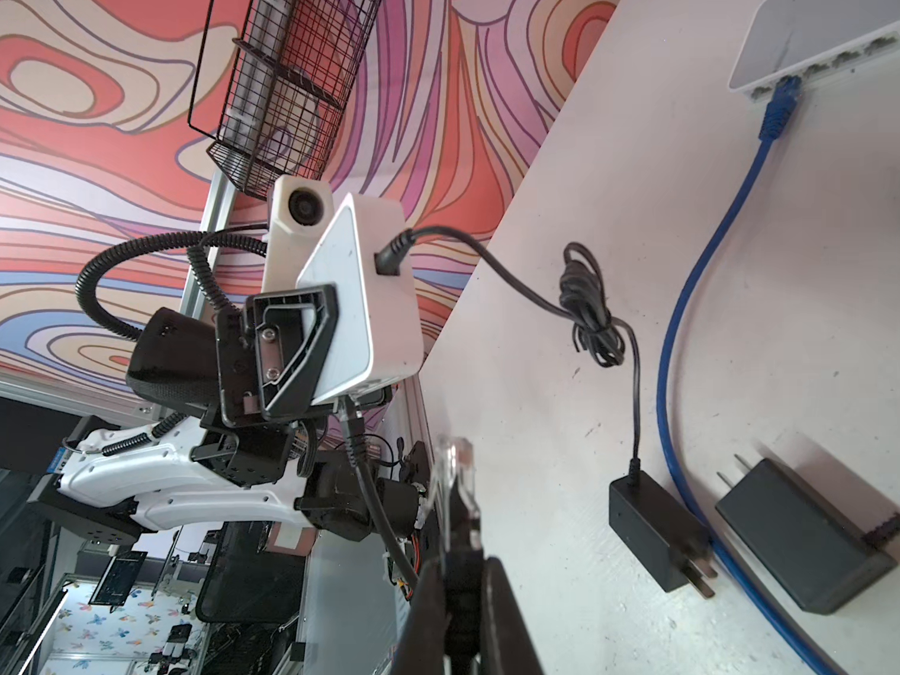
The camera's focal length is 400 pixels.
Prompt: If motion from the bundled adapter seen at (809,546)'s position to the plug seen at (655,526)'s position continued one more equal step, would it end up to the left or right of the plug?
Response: Left

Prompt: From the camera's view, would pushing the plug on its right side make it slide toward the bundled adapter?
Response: No

